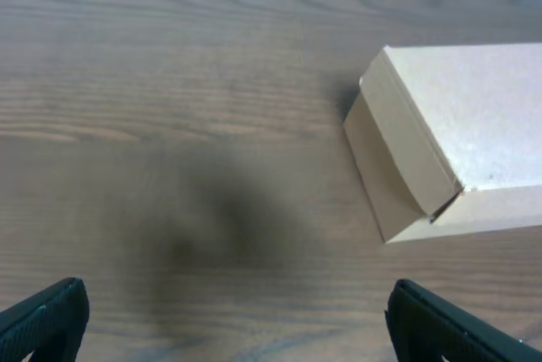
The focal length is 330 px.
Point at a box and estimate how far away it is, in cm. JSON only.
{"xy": [450, 121], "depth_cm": 21.9}
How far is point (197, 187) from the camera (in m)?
0.30
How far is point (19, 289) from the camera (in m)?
0.25
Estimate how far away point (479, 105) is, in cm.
23.0
